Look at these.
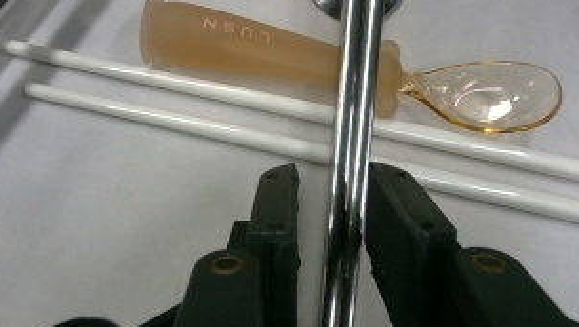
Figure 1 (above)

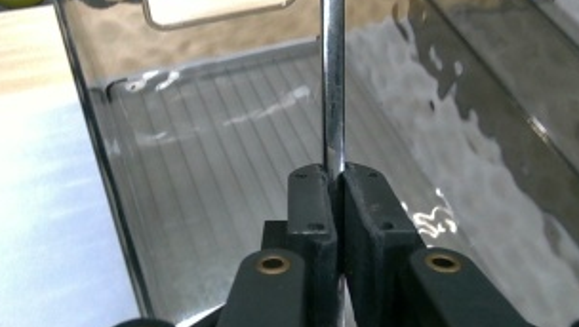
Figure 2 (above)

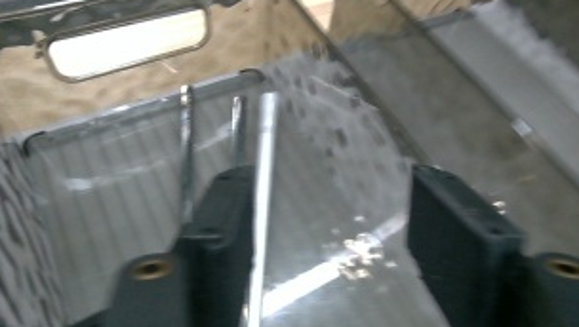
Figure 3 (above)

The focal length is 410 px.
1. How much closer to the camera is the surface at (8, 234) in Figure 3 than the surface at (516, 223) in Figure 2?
0.025 metres
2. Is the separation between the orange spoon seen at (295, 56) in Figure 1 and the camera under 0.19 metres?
yep
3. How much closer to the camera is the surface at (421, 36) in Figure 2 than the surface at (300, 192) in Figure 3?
0.032 metres
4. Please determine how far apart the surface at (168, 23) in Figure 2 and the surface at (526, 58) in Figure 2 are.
0.186 metres
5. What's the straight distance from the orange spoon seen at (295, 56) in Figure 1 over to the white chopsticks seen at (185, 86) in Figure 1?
0.035 metres
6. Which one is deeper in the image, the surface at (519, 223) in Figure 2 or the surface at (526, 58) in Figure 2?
the surface at (526, 58) in Figure 2
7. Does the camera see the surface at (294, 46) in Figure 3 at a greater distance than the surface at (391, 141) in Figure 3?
yep
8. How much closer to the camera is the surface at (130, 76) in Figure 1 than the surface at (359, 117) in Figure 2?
0.115 metres
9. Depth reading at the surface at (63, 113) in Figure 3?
0.235 metres
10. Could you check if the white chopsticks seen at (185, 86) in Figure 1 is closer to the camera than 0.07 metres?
nope
